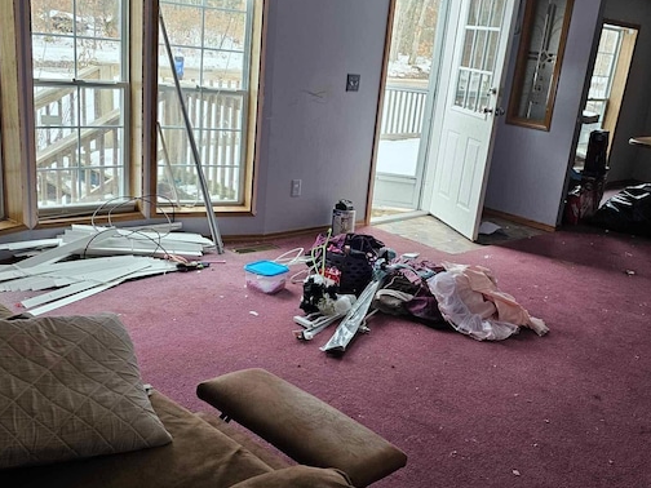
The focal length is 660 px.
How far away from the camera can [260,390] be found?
1707 millimetres

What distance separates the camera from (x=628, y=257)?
4.85 m

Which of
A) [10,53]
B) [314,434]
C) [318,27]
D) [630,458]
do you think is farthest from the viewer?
[318,27]

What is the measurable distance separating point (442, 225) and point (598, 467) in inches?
127

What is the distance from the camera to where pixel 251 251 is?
4.27m

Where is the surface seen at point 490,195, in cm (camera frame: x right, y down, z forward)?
(149, -44, 594)

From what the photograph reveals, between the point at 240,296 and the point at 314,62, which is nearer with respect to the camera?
the point at 240,296

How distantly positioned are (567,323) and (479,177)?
1.58 metres

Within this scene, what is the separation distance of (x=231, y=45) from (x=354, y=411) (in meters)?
2.65

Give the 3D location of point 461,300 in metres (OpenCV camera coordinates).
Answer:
(0.70, 0.29, 3.38)

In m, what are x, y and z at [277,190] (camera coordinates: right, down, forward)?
(-0.33, -0.36, 4.50)

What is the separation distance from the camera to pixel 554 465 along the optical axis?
7.49 feet

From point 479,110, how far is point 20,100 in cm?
306

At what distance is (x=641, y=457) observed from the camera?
2.36 m

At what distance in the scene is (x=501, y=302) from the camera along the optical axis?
3.38 m

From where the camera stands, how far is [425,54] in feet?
23.0

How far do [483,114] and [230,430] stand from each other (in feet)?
11.9

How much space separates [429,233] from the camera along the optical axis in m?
5.13

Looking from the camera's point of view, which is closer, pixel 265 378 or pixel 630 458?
pixel 265 378

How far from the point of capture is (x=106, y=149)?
4046mm

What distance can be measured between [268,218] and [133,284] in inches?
48.6

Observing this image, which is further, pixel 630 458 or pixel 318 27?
pixel 318 27

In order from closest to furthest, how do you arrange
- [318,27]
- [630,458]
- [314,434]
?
1. [314,434]
2. [630,458]
3. [318,27]
